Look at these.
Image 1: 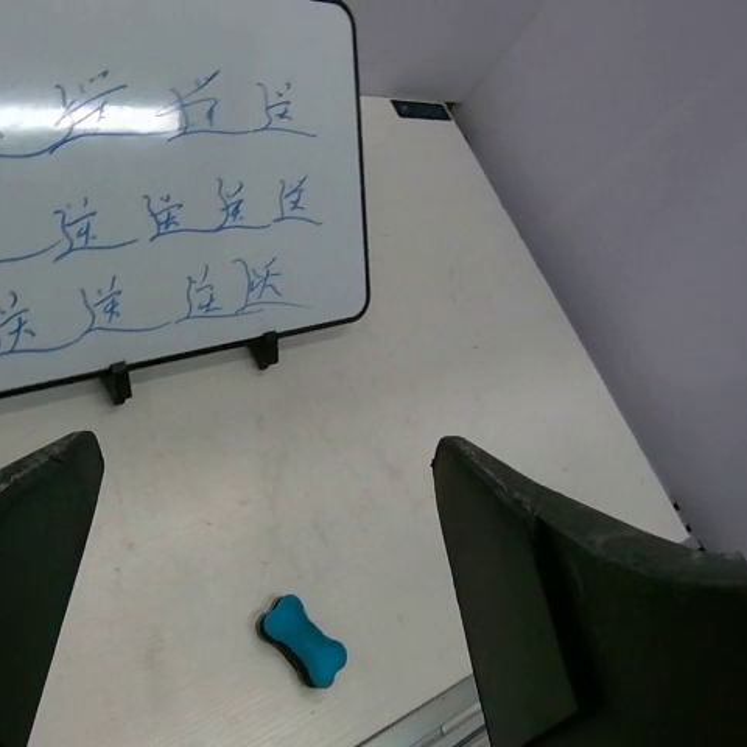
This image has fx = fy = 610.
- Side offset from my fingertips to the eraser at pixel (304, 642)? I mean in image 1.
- 1.9 centimeters right
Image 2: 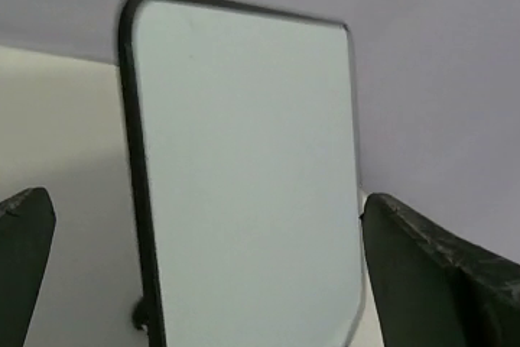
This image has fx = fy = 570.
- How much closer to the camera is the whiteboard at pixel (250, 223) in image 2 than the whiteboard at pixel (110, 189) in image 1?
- 15.9 centimeters
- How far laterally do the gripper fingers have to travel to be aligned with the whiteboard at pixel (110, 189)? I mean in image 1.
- 13.1 centimeters left
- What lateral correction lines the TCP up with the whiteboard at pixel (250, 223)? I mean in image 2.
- 1.9 centimeters right
